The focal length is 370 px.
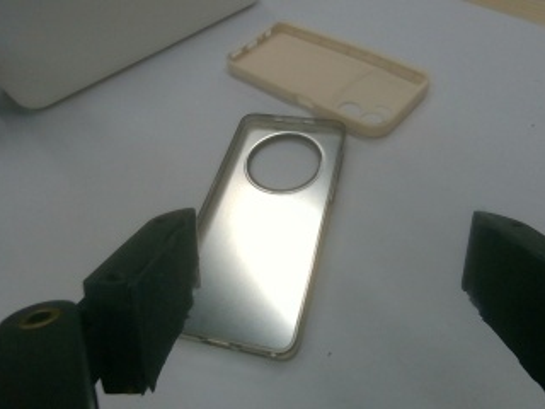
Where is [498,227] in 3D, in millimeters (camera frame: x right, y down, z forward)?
(53, 5, 82)

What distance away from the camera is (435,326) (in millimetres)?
181

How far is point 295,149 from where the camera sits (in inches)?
10.57

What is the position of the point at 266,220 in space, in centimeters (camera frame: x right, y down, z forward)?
(-0.3, 1.0, 23.4)

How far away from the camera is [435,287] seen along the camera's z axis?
0.633 feet

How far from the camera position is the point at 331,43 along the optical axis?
0.336 metres

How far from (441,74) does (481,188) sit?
123mm

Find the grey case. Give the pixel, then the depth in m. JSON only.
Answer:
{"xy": [269, 230], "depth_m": 0.229}

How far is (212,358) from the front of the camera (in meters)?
0.189

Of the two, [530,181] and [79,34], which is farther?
[79,34]

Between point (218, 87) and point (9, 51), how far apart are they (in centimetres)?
15.7

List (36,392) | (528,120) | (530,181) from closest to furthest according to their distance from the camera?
(36,392)
(530,181)
(528,120)

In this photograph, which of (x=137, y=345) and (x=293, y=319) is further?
(x=293, y=319)

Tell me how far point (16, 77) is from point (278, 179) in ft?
0.758

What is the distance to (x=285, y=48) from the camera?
0.348 m

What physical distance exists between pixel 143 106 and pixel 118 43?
6.8 centimetres

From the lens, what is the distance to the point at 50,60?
312 millimetres

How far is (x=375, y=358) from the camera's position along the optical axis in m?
0.176
